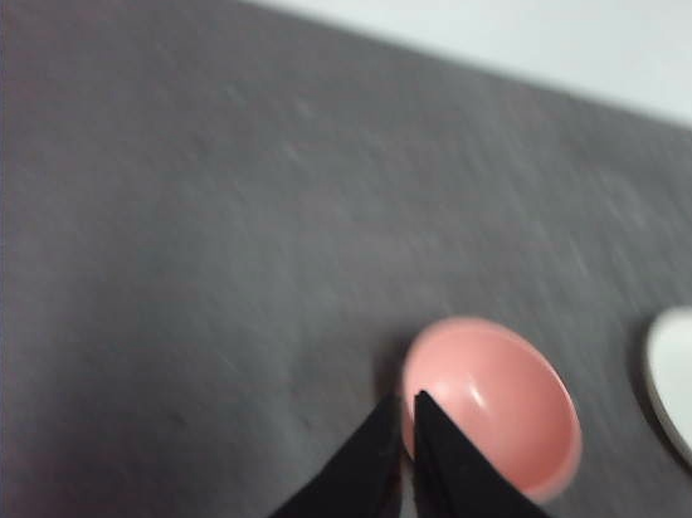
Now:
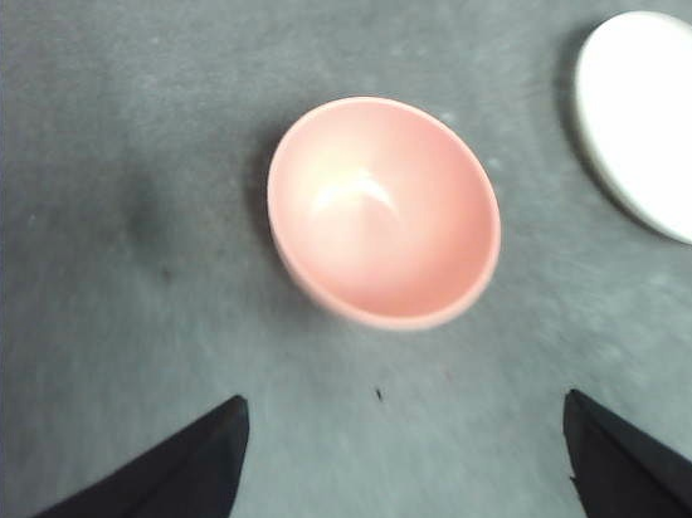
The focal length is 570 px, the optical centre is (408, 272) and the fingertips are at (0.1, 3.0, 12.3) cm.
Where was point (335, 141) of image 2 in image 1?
[453, 350]
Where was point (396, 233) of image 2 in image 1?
[491, 434]
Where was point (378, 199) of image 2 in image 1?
[479, 404]
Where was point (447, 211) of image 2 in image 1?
[535, 424]
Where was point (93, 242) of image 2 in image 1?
[258, 392]
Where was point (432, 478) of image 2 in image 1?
out of view
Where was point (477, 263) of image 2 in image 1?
[558, 464]
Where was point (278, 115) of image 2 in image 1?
[406, 328]
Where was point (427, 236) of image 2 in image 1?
[516, 441]
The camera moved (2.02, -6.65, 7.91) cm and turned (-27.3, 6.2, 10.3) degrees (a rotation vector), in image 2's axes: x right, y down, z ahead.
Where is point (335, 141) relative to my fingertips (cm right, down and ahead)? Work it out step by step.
Match in image 1: (453, 350)
Lens distortion: small
With the camera's turn undone = (453, 350) rotated by (27.3, -6.2, -10.3) degrees = (379, 67)
Shift in y = 67 - 141 = -74 px
Pixels from centre = 67 - 272 = -205 px
Depth = (focal length · move down - pixels from centre · move ahead) / shift = (570 · (-6.65) - (-205) · 7.91) / (-74) = (-3790.5 - (-1621.55)) / (-74) = -2168.95 / (-74) = 29.3 cm
Right of the camera = (x - centre x) · depth / focal length = (335 - 408) · 29.3 / 570 = -3.8 cm
Down from the camera = (y - centre y) · depth / focal length = (141 - 272) · 29.3 / 570 = -6.7 cm
Offset = (right, down, depth) - fingertips = (-3.8, -6.7, 29.3) - (0.1, 3.0, 12.3) = (-3.9, -9.7, 17.0) cm
Would the fingertips close on that exact spot? no
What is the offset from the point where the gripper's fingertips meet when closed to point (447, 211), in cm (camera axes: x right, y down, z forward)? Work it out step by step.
Match in image 1: (535, 424)
Lens distortion: small
With the camera's turn undone = (535, 424) rotated by (27.3, -6.2, -10.3) degrees = (470, 129)
Shift in y = 129 - 211 = -82 px
Pixels from centre = 129 - 272 = -143 px
Depth = (focal length · move down - pixels from centre · move ahead) / shift = (570 · (-6.65) - (-143) · 7.91) / (-82) = (-3790.5 - (-1131.13)) / (-82) = -2659.37 / (-82) = 32.4 cm
Right of the camera = (x - centre x) · depth / focal length = (447 - 408) · 32.4 / 570 = 2.2 cm
Down from the camera = (y - centre y) · depth / focal length = (211 - 272) · 32.4 / 570 = -3.5 cm
Offset = (right, down, depth) - fingertips = (2.2, -3.5, 32.4) - (0.1, 3.0, 12.3) = (2.1, -6.5, 20.1) cm
Would the fingertips close on that exact spot? no
